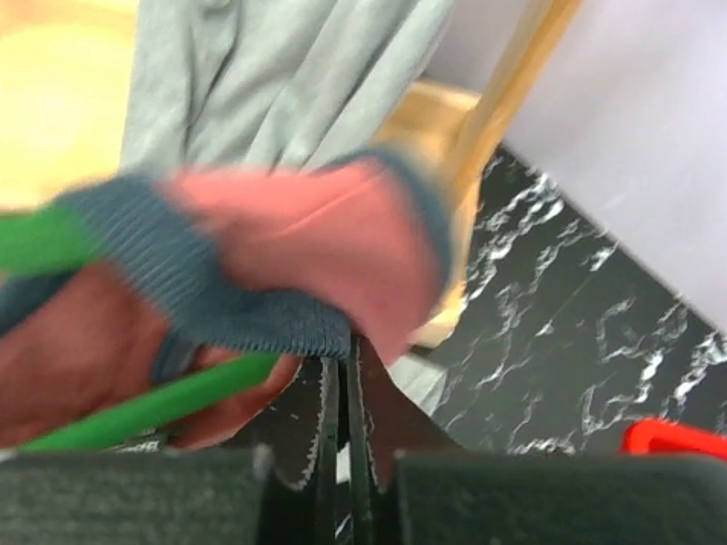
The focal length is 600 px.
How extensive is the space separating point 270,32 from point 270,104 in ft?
0.16

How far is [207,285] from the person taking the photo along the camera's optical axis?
0.374 ft

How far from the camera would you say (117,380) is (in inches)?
6.25

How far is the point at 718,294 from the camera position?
0.55 metres

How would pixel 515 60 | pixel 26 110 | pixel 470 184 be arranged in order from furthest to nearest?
1. pixel 26 110
2. pixel 470 184
3. pixel 515 60

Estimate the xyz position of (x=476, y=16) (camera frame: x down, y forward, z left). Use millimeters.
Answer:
(-234, 547, -103)

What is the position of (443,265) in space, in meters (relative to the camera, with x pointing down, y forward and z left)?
(-0.002, 0.145, -0.019)

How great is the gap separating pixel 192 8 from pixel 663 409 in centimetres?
49.9

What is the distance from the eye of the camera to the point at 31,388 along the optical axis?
0.486 feet

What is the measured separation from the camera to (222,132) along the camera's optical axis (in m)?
0.45

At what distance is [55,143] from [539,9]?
412 millimetres

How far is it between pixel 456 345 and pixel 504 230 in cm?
13.0

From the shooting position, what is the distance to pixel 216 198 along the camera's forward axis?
11.6cm

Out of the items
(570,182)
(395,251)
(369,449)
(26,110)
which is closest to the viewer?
(369,449)

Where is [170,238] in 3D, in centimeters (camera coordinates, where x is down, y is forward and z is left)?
(-0.6, 10.9, 3.5)

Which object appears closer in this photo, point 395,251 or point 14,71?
point 395,251

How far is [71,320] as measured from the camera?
141 mm

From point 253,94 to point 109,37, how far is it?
0.24 meters

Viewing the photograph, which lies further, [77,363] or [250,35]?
[250,35]

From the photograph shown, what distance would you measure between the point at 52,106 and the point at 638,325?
574 mm

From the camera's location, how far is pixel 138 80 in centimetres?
42.9

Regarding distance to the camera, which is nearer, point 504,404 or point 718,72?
point 718,72

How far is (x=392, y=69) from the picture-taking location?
0.32 meters
